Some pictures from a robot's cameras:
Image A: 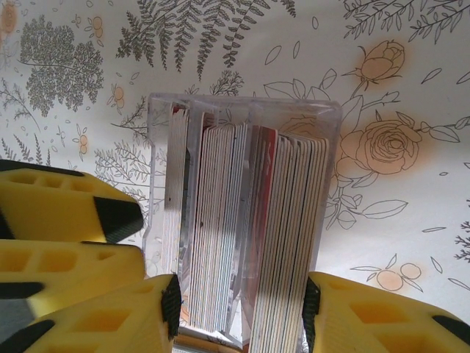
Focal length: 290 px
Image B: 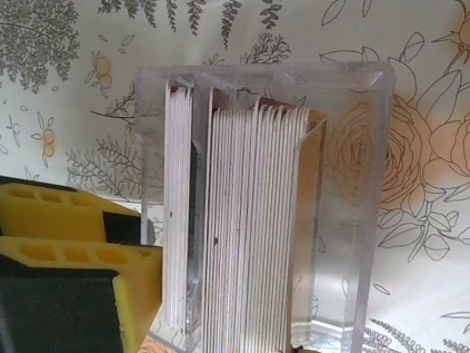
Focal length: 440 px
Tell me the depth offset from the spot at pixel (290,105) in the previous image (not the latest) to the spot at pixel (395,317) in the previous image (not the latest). -0.089 meters
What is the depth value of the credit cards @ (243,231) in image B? 0.131 meters
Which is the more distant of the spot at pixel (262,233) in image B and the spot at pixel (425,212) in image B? the spot at pixel (425,212) in image B
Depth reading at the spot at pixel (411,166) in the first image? 0.133 meters
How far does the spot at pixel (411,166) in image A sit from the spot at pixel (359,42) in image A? 0.064 meters
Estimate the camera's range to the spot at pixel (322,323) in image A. 0.072 meters
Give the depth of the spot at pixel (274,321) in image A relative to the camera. 0.098 meters
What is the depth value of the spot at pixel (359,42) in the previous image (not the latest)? 0.137 meters
